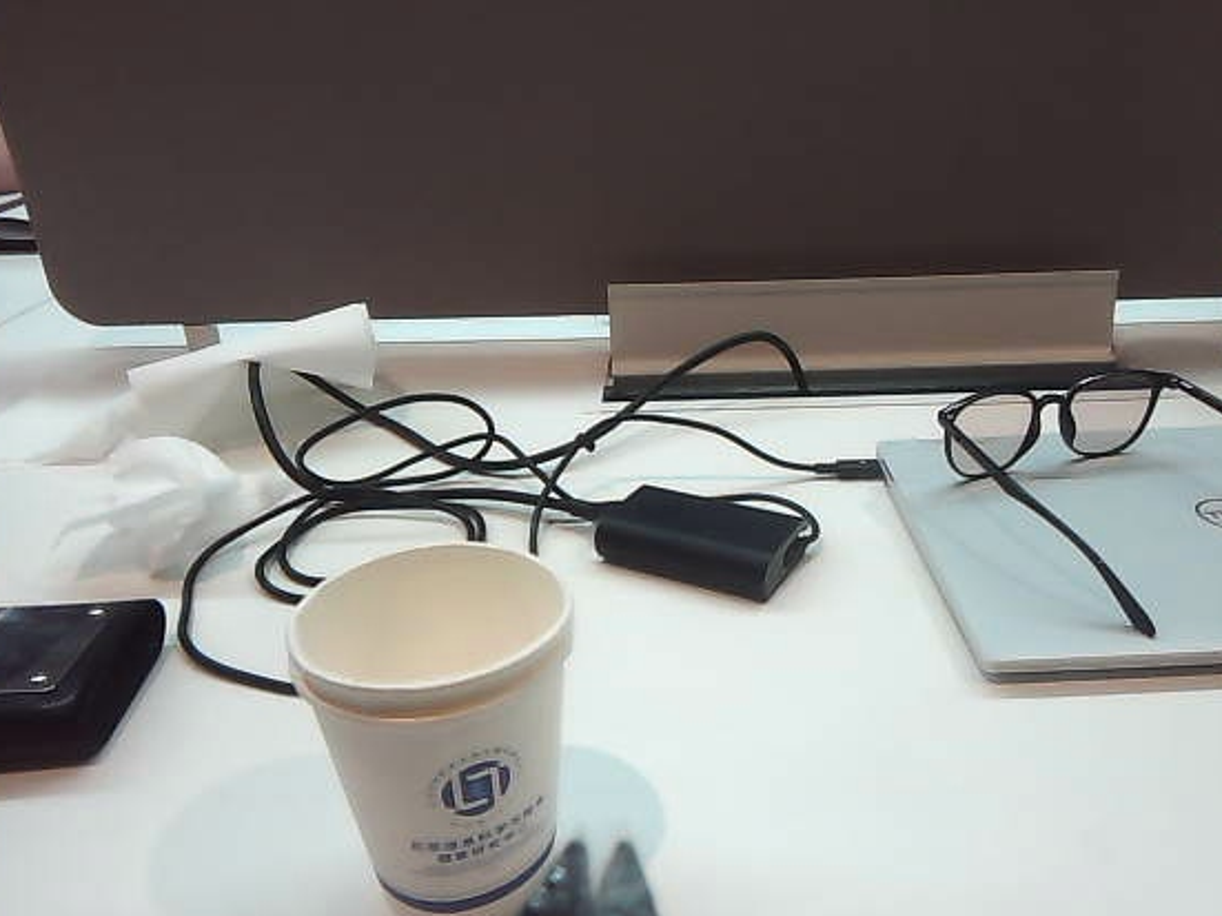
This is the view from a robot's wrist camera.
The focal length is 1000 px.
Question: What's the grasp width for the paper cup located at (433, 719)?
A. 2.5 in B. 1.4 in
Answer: A. 2.5 in

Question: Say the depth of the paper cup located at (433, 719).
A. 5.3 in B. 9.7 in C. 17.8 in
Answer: B. 9.7 in

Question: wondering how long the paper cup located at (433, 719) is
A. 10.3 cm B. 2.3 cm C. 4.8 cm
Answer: A. 10.3 cm

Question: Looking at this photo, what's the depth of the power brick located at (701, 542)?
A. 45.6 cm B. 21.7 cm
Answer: A. 45.6 cm

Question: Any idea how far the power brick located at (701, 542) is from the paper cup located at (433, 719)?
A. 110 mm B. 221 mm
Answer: B. 221 mm

